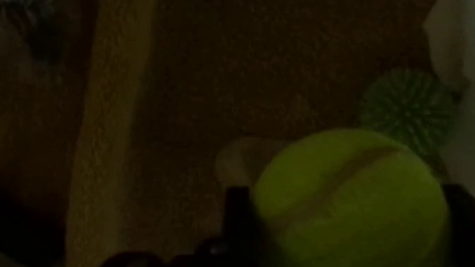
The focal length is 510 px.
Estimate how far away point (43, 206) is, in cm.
27.3
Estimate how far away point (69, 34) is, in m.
0.22
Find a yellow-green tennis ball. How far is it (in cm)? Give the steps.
Location: (347, 194)
Opposite edges: (266, 228), (448, 228)
Size in pixels = 448 - 266 = 182 px
Real size ~ 4.8 cm
Depth = focal length * real size / size in pixels = 510 * 4.8 / 182 = 13.5 cm
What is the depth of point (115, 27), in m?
0.21
